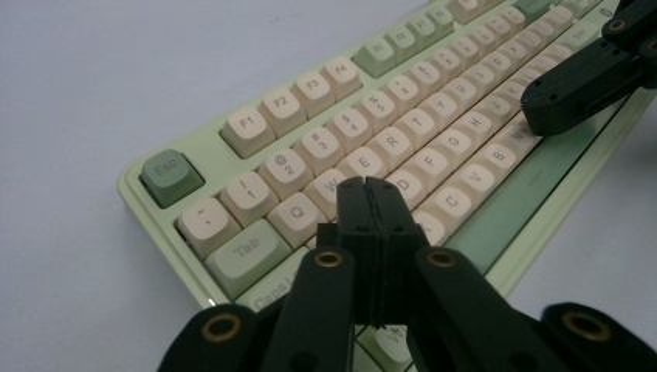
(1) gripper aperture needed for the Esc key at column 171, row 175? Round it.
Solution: 2 centimeters.
